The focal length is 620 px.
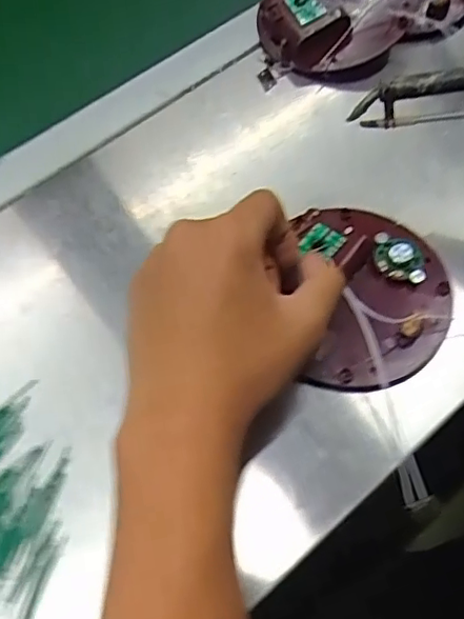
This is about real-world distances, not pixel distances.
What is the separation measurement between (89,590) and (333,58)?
395mm

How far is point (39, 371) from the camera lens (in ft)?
1.49

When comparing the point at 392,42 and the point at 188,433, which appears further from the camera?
the point at 392,42

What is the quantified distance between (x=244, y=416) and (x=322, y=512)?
7.9 centimetres

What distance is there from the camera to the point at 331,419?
13.62 inches

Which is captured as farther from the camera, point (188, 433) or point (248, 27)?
point (248, 27)

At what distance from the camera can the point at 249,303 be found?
0.29 metres

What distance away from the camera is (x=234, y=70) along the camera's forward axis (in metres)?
0.48

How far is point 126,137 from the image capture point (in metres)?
0.46

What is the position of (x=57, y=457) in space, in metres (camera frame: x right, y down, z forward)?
(-0.095, 0.081, 0.334)

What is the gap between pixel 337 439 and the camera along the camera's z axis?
0.34 metres

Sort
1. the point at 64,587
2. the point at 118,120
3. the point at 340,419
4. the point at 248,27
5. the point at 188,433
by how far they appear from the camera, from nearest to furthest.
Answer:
1. the point at 188,433
2. the point at 64,587
3. the point at 340,419
4. the point at 118,120
5. the point at 248,27

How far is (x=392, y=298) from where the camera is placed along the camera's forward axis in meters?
0.37

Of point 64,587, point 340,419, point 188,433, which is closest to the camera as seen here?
point 188,433

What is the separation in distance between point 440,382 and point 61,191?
278 millimetres

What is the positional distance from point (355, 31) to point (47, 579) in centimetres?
42.3

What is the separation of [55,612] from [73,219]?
24.2cm

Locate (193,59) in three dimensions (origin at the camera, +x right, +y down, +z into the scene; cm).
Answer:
(-3.2, -20.5, 51.2)

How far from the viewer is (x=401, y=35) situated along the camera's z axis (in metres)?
0.47

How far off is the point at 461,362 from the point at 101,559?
0.740 ft

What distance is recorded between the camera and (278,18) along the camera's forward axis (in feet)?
1.57

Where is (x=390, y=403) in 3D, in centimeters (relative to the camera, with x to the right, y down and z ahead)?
(8.9, 5.3, 34.8)

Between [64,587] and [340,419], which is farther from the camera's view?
[340,419]
